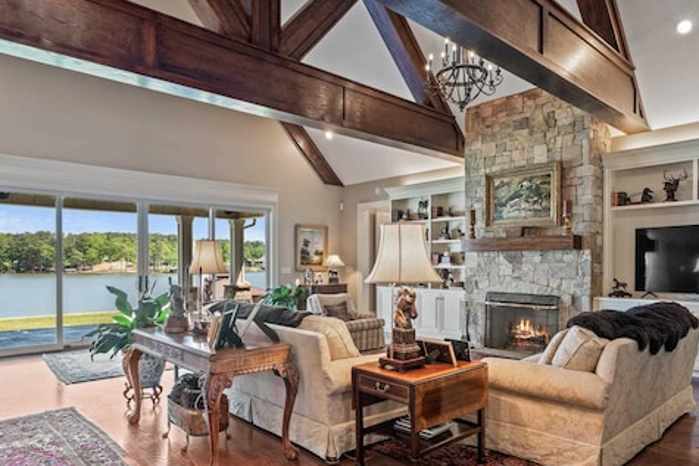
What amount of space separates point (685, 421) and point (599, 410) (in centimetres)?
178

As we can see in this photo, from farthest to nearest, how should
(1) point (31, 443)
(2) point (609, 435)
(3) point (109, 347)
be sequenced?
(3) point (109, 347), (1) point (31, 443), (2) point (609, 435)

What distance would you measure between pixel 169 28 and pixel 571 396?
13.4ft

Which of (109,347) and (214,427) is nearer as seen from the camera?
(214,427)

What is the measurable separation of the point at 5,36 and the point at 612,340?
4399mm

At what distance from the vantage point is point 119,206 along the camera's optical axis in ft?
25.2

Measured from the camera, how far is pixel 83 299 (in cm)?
734

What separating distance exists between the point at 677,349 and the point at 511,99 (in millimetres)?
4232

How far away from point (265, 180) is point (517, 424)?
7.16 m

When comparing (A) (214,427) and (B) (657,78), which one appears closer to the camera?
(A) (214,427)

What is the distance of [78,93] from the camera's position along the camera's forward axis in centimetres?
721

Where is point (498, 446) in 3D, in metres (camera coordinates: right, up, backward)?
(1.00, -1.43, -3.12)

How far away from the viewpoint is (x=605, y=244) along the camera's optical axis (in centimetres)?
598

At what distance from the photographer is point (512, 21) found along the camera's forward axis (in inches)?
136

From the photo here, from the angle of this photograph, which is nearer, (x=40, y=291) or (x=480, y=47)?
(x=480, y=47)

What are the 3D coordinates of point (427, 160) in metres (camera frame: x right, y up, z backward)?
(1.37, 1.24, -8.42)

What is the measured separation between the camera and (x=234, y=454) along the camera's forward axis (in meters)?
3.22

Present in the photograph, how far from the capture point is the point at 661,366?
3.22m

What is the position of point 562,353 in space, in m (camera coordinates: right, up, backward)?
(1.35, -0.76, -2.93)

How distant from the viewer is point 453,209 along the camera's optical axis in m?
8.27

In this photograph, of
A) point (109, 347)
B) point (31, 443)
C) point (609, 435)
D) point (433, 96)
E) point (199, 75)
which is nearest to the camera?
point (609, 435)

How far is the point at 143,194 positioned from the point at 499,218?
17.8 feet

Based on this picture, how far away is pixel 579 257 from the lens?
590 centimetres
